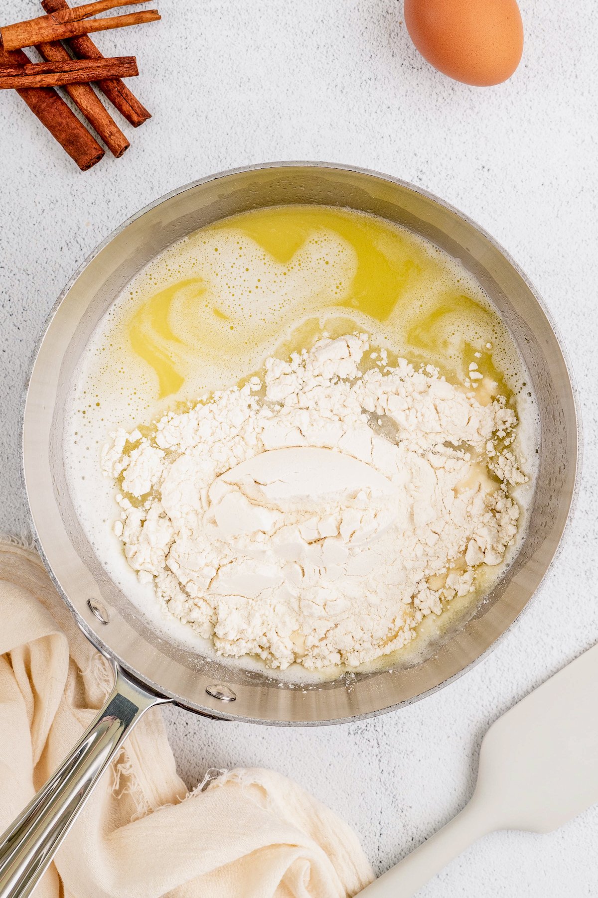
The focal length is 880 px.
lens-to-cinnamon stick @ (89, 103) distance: 346 mm
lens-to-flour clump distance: 333 mm
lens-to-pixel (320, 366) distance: 342 mm
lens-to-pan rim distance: 314 mm
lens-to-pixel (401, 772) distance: 356 mm
